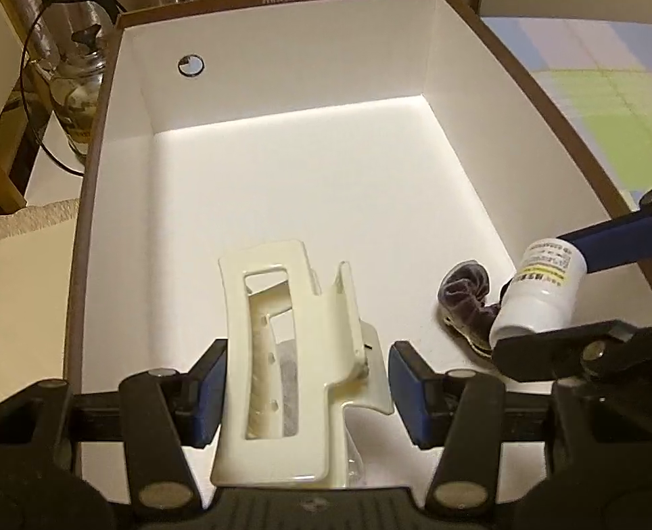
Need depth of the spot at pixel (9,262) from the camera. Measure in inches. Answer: about 26.3 in
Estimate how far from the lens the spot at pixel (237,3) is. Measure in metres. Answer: about 0.321 m
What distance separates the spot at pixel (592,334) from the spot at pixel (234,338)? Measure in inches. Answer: about 4.1 in
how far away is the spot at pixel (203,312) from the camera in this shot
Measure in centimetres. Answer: about 30.8 cm
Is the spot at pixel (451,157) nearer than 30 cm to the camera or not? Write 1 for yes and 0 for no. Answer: 0
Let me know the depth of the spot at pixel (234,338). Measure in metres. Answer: about 0.146 m
